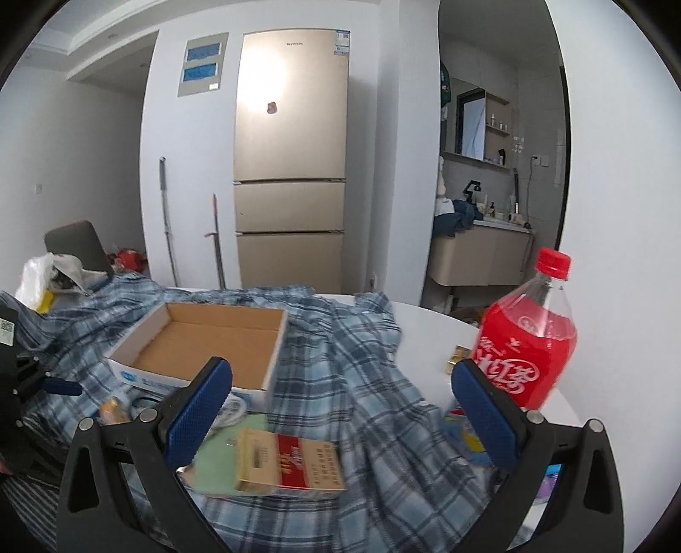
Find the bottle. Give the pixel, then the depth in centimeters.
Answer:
(528, 340), 15.4 centimeters

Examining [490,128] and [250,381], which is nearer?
[250,381]

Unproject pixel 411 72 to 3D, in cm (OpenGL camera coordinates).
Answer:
(38.0, 111.2, -100.4)

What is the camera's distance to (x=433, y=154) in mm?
1196

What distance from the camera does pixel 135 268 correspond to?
237.5 centimetres

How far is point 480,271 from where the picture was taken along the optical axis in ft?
4.87

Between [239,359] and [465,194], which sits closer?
[239,359]

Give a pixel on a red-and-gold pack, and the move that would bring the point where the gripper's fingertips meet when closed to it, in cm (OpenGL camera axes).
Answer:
(294,468), offset (-3.8, -11.4, -4.4)

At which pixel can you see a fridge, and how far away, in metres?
[290, 170], 1.103 metres

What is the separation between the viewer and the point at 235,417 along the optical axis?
0.742 feet

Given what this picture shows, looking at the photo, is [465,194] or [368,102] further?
[465,194]

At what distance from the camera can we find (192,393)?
73 millimetres

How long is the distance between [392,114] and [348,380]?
1396 millimetres

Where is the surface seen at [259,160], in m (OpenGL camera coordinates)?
(-0.367, 0.568, -1.068)

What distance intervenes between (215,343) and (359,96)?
1744 millimetres

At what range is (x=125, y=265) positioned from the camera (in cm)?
225.3

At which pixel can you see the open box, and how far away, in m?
[204,345], 0.371 m

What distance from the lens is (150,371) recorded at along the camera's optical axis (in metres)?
0.29

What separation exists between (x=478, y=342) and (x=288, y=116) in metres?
1.19

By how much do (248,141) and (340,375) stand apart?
3.697 feet

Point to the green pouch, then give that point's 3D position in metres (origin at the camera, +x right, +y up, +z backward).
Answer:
(221, 451), at (-0.108, -0.154, -0.187)

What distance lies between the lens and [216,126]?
1.36m
